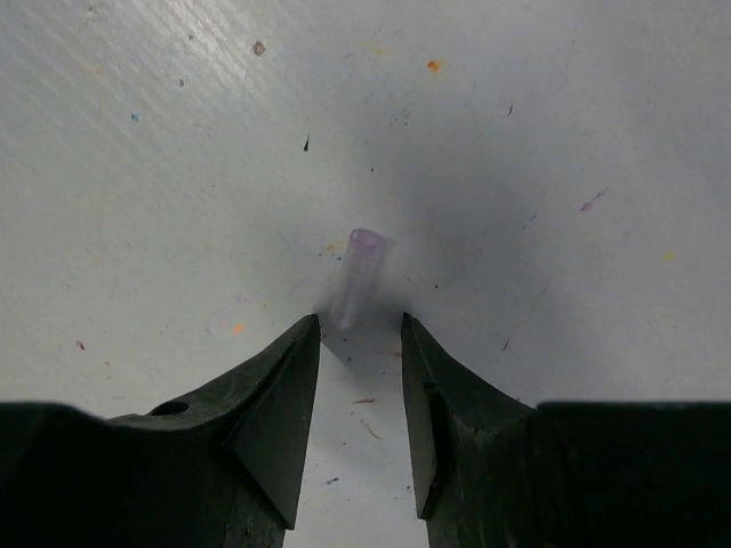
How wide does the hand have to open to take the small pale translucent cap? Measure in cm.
1.1 centimeters.
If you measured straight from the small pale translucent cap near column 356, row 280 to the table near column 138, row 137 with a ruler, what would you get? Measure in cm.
7.4 centimeters.
